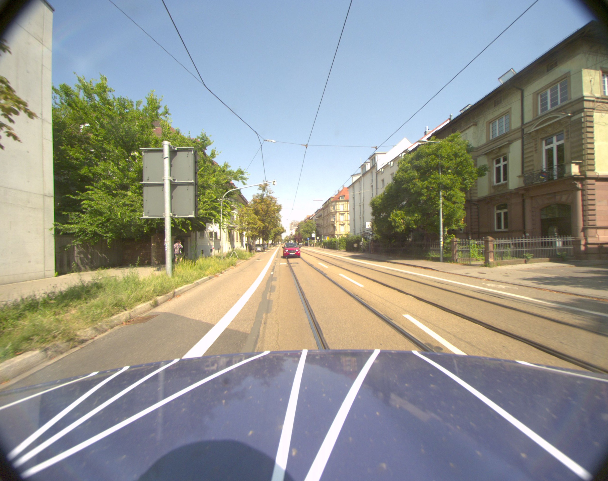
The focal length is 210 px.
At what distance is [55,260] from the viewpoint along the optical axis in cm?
1000

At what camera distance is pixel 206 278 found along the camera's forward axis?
1012 cm

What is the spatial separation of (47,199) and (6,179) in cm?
145

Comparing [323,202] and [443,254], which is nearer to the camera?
[443,254]

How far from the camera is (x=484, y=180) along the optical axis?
18407 millimetres

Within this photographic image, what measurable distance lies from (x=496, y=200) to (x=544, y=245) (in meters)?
4.59

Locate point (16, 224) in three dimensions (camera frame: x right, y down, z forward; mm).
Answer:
(-11144, -695, 8240)

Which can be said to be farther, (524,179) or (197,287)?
(524,179)

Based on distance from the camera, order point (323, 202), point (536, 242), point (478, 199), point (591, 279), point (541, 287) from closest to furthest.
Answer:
1. point (541, 287)
2. point (591, 279)
3. point (536, 242)
4. point (478, 199)
5. point (323, 202)

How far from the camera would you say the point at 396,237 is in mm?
23339

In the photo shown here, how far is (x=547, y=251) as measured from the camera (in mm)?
12323

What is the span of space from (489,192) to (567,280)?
38.8ft

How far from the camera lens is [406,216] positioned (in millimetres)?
16416

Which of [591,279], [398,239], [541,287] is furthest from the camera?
[398,239]

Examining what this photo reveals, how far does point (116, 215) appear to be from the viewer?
10617 millimetres

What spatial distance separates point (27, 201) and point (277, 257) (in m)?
18.1

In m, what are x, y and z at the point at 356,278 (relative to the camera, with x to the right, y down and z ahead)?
(2.52, 1.76, 10.48)

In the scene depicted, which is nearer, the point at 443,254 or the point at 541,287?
the point at 541,287

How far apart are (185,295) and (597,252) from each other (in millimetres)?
21636

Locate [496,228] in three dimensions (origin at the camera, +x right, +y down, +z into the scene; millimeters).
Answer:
(15998, -1187, 17808)

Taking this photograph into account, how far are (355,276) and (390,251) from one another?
14052 mm

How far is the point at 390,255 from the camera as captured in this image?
75.6ft

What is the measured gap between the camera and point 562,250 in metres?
13.5
